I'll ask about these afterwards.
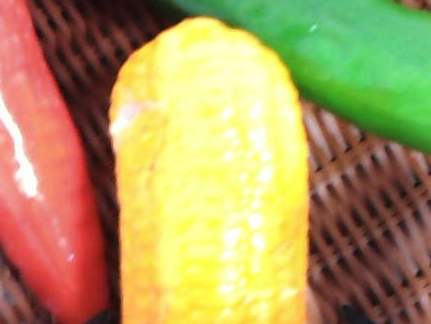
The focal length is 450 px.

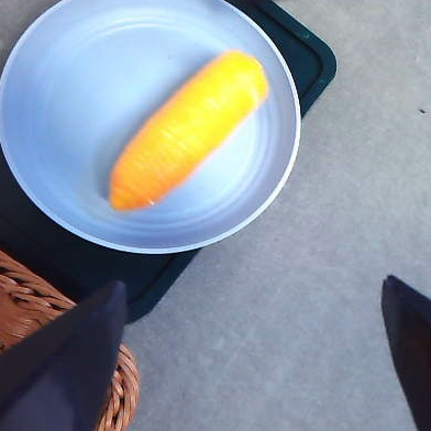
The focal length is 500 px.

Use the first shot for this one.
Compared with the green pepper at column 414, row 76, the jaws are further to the left in the image.
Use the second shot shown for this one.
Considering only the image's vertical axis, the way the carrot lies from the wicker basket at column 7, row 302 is up.
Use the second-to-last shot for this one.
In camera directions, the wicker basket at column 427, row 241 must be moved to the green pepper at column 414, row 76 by 2 cm to the left, 4 cm up and 4 cm back.
